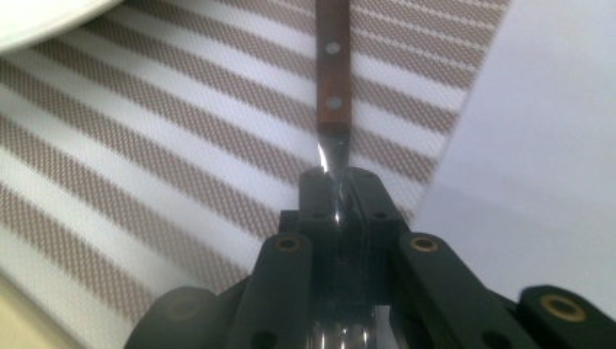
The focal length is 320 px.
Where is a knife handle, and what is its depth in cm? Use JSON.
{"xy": [334, 114], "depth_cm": 11.6}
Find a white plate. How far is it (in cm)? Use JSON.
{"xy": [54, 18], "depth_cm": 11.4}
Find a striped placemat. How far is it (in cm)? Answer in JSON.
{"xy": [159, 135], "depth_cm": 13.3}
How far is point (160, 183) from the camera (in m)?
0.12
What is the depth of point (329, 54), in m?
0.13
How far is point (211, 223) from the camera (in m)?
0.12
